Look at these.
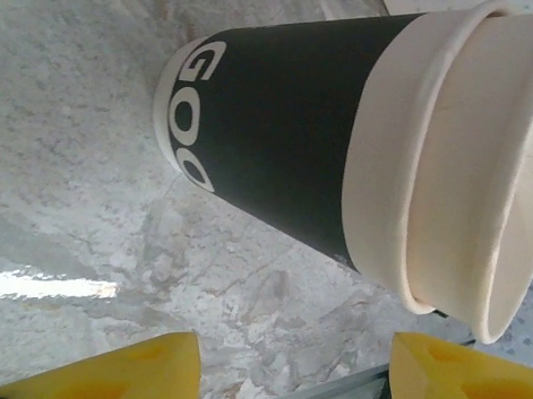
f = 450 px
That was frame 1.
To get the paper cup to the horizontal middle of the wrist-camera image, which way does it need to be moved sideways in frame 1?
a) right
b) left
b

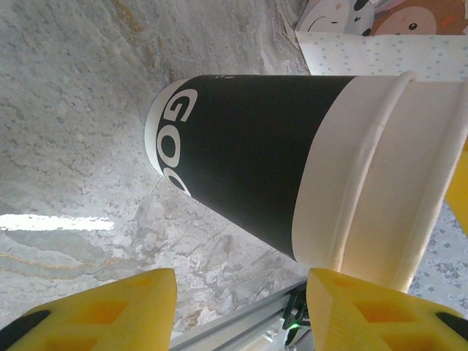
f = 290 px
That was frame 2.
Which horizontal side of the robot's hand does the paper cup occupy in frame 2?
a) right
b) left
a

